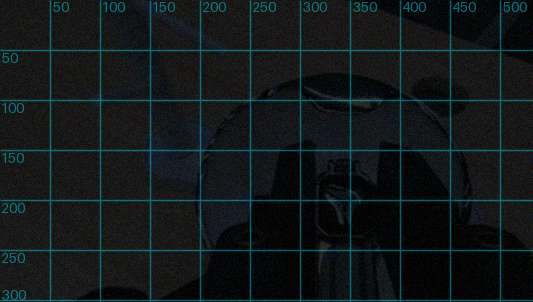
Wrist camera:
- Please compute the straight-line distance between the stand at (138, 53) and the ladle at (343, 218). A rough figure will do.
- ~7 inches
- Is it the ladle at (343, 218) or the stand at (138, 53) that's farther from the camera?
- the stand
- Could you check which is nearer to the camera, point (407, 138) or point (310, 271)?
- point (310, 271)
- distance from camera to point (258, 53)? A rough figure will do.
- ~15 inches
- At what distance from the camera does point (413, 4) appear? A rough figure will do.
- ~58 inches
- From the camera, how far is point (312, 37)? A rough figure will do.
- ~16 inches
